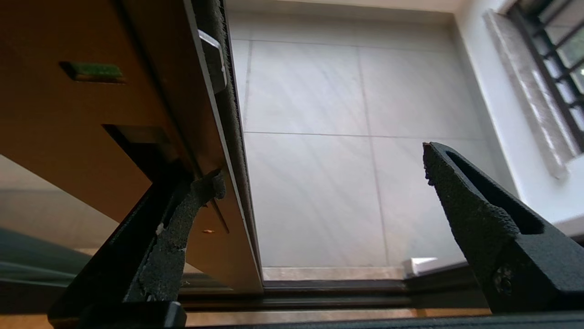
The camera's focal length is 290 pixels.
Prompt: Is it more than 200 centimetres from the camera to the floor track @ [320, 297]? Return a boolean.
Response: false

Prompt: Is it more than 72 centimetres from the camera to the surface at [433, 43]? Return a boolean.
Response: true

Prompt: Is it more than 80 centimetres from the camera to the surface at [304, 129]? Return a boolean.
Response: true

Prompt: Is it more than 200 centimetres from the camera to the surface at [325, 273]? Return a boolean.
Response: false

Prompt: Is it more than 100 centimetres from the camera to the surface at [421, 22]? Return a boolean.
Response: true

